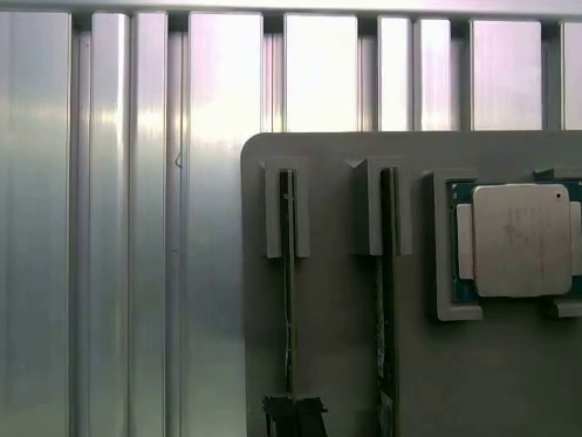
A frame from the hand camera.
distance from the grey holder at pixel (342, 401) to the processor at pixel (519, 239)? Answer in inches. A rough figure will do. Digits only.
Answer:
4
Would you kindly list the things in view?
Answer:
Computer processor, two thin upright boards, grey holder, grooved metal surface, black tips at the bottom edge
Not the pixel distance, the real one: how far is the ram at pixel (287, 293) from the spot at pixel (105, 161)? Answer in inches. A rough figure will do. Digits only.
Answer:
4
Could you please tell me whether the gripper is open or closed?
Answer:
Only some dark tips are visible at the bottom edge, so I can't tell for certain whether the gripper is open or closed.
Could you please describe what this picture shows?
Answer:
A grey holder with a computer processor and two thin upright boards slotted into it rests on a grooved, silvery metal surface, with some black tips poking in at the bottom edge.
